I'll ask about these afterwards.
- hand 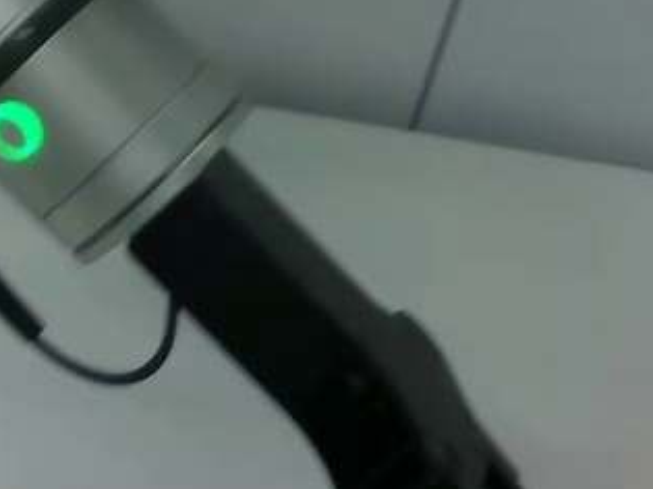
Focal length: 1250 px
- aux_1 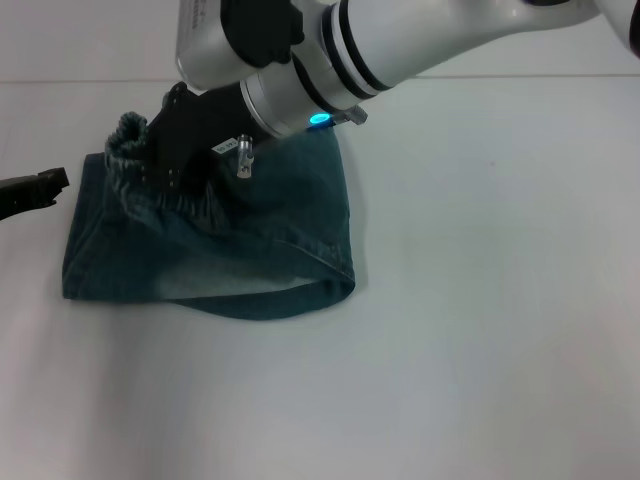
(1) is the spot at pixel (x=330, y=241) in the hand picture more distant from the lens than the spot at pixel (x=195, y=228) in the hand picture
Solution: yes
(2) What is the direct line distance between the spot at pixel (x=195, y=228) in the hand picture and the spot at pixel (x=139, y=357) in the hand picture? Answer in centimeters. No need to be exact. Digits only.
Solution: 20
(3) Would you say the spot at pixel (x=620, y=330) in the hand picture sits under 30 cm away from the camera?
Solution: no
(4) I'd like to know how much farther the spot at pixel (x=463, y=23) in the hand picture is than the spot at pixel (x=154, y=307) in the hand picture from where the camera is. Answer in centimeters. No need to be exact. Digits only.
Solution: 13
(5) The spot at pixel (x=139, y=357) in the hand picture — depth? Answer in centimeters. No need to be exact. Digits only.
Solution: 47
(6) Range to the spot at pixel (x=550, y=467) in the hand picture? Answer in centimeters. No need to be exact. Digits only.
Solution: 48
